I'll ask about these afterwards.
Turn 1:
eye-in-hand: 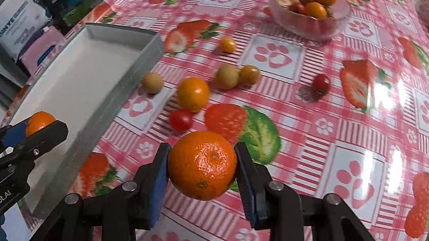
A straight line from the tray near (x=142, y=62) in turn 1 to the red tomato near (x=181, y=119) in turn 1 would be 4.0 in long.
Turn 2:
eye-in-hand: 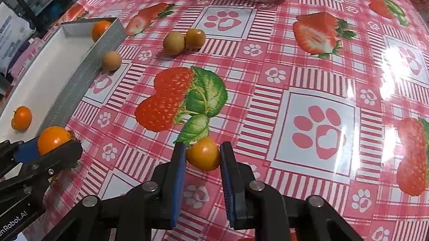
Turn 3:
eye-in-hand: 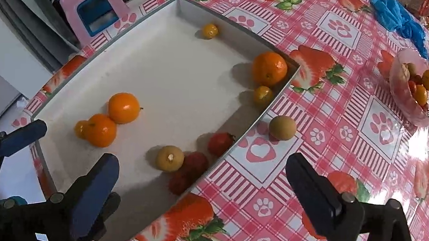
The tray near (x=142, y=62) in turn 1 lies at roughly 9.5 in from the camera.
